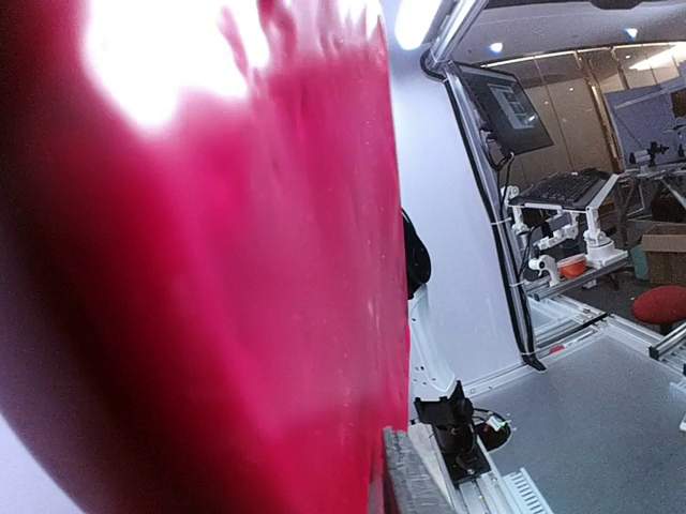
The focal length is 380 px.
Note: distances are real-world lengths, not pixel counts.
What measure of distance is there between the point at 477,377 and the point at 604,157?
14.143 feet

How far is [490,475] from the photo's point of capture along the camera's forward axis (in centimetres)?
52.0

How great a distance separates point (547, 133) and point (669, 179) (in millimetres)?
3580

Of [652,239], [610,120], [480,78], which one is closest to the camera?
[480,78]

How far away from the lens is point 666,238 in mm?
2225

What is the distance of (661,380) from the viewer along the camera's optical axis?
0.522 metres

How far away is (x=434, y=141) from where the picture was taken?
774 mm

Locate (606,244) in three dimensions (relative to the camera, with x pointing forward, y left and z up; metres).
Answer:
(1.168, -0.967, 0.049)

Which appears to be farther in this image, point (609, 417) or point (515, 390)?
point (515, 390)

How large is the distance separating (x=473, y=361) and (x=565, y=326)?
0.325 m

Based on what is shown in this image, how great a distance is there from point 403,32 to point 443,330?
0.629 m

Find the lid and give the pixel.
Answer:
(214, 301)

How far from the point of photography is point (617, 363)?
65.0 centimetres

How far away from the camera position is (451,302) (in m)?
0.817

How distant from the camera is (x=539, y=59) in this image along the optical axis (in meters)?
3.670

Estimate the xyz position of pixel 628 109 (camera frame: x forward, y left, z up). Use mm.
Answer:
(3366, -3378, 1759)

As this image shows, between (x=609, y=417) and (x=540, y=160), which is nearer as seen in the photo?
(x=609, y=417)

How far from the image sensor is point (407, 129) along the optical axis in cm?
77.1
